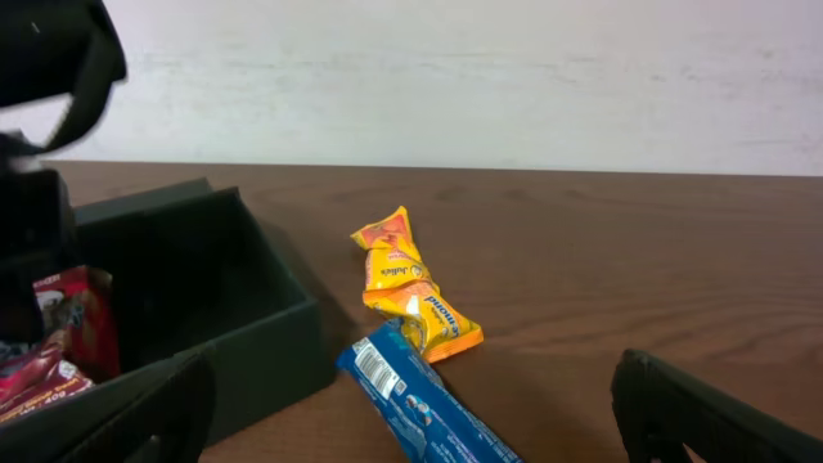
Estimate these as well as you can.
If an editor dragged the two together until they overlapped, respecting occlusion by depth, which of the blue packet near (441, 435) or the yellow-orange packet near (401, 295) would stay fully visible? the blue packet
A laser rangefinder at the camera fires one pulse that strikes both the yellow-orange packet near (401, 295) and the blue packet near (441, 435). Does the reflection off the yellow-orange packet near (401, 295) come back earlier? no
